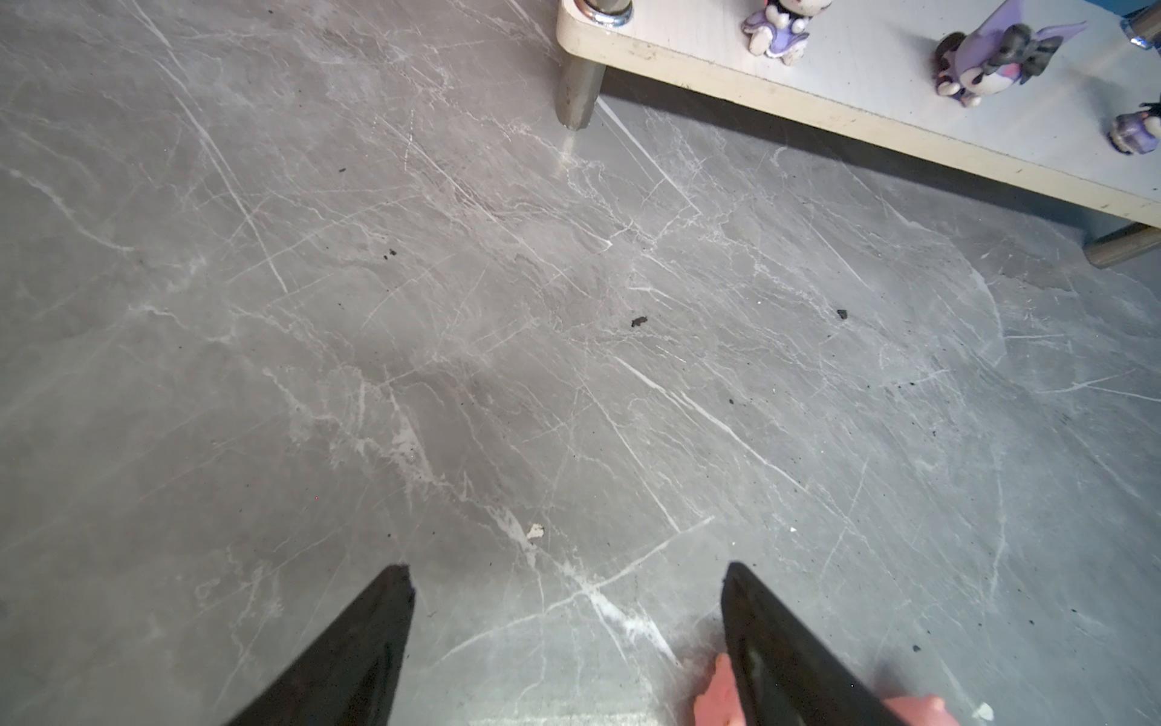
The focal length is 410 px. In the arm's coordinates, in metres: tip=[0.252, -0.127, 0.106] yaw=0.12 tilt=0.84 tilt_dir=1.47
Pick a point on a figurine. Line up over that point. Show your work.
Figurine: pixel (998, 56)
Going straight down, the gripper lands at: (511, 552)
Gap right in the image ≈ 0.235 m
Gap up in the image ≈ 0.226 m
Image right, in the arm's axes = (cos(yaw), sin(yaw)) = (cos(0.12), sin(0.12)) = (0.993, 0.120)
Image up, in the arm's axes = (-sin(yaw), cos(yaw)) = (-0.120, 0.993)
Move = gap right * image right + gap up * image up = 0.235 * (0.993, 0.120) + 0.226 * (-0.120, 0.993) = (0.206, 0.253) m
Goal = tip + move = (0.252, -0.127) + (0.206, 0.253) = (0.458, 0.126) m
Length of the move = sqrt(0.206^2 + 0.253^2) = 0.326 m
Lined up before the move (within 0.02 m)? 0.326 >= 0.02, so no
